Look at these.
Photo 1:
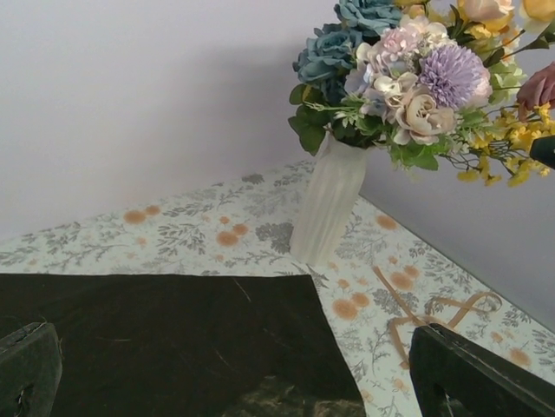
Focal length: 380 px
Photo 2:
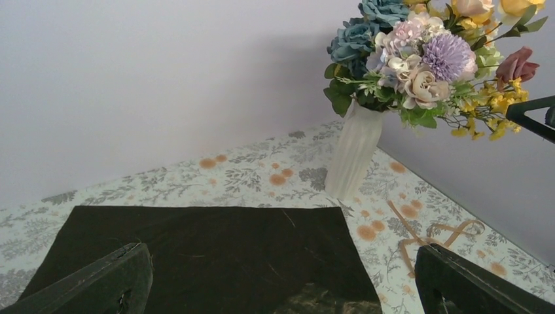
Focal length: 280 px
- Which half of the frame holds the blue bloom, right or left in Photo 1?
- right
